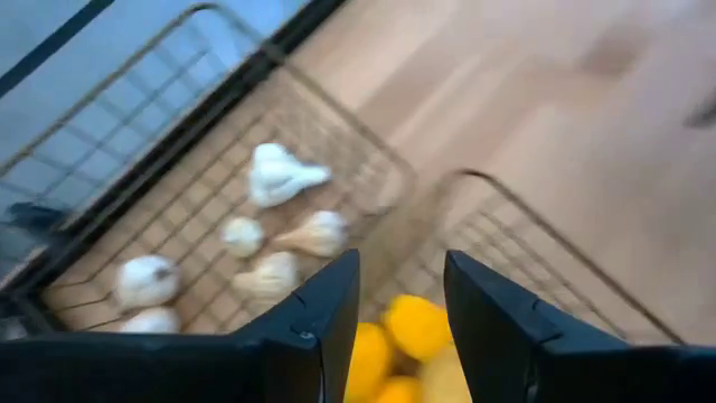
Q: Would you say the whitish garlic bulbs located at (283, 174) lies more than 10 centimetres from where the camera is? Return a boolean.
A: True
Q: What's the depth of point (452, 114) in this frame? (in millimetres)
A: 385 millimetres
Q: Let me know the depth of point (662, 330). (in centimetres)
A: 33 centimetres
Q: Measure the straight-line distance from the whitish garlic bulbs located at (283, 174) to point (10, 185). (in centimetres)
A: 31 centimetres
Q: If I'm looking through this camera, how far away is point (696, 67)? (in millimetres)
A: 393 millimetres
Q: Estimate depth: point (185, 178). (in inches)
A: 15 inches
